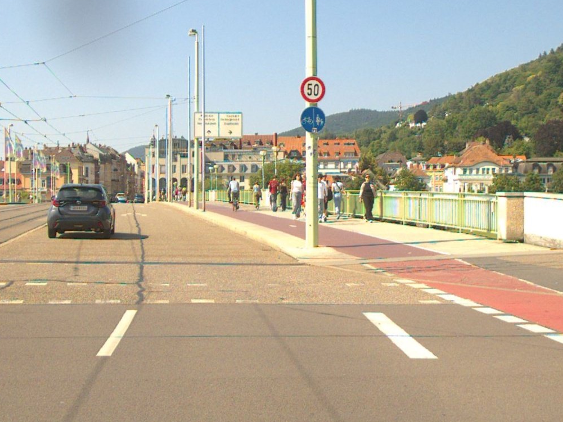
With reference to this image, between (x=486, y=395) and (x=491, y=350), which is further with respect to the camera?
(x=491, y=350)

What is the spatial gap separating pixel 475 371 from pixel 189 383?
8.00 feet

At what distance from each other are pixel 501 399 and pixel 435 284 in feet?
24.9

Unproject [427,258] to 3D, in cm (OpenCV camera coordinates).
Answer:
(280, 87, 1758)

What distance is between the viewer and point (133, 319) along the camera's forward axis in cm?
1021

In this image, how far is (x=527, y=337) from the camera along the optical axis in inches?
374

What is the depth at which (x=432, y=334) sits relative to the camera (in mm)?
9557

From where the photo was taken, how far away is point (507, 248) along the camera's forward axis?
1948 cm

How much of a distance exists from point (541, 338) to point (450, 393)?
2.99m

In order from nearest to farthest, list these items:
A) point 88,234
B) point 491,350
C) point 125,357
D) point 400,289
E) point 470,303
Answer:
point 125,357 → point 491,350 → point 470,303 → point 400,289 → point 88,234

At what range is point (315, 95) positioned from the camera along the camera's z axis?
20.8 metres

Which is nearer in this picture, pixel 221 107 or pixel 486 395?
pixel 486 395

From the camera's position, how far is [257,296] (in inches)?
485

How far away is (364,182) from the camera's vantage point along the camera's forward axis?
31974mm

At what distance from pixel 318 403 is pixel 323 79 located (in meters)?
15.0

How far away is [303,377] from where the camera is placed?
7342 mm

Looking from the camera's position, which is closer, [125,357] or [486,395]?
[486,395]

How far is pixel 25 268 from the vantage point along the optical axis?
15379 mm

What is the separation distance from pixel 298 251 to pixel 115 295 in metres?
8.14

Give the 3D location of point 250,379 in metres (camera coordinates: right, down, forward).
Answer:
(-0.25, 1.27, 7.18)

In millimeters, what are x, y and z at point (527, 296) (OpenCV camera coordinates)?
(3425, 1140, 12791)

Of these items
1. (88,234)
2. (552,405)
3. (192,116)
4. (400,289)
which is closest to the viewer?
(552,405)

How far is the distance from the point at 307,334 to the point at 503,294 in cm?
469
